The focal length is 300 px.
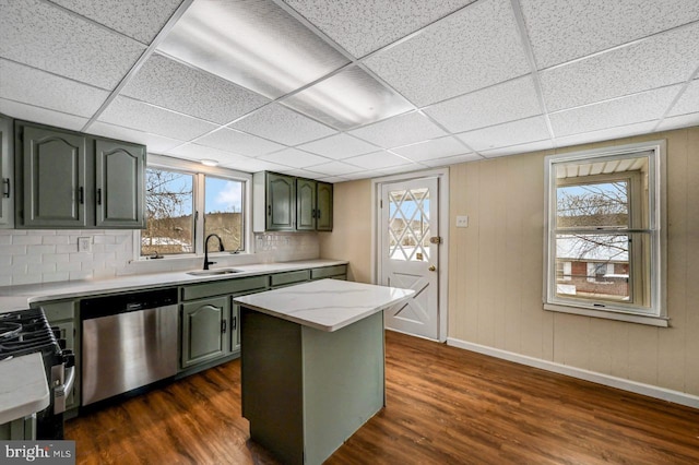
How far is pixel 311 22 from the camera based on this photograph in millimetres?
1195

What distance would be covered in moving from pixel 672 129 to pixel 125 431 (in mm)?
4652

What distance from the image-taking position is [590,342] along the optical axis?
271cm

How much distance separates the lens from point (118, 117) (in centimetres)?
210

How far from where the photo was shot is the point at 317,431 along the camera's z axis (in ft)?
5.58

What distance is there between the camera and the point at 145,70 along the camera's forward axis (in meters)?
1.50

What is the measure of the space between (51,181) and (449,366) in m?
3.82

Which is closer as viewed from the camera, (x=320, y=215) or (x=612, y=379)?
(x=612, y=379)

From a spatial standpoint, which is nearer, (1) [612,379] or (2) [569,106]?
(2) [569,106]

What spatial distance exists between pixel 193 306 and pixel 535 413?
9.83 feet

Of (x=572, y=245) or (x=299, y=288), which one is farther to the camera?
(x=572, y=245)

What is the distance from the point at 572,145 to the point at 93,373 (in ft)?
14.8

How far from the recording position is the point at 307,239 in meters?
4.87

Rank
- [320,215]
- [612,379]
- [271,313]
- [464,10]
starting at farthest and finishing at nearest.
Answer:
1. [320,215]
2. [612,379]
3. [271,313]
4. [464,10]

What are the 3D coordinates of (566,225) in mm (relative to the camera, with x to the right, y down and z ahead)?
(2142, -70, 2916)

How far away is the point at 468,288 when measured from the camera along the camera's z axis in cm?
345

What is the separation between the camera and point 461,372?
2.85 meters

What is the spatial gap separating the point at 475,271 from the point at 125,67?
11.3 feet

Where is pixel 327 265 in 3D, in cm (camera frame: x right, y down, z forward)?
(-32, 48, 422)

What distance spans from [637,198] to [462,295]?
1.82 meters

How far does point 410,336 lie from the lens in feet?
12.7

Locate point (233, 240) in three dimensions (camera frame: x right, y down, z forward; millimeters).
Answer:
(-1550, 109, 3934)

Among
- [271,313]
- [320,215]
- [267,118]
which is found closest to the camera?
[271,313]
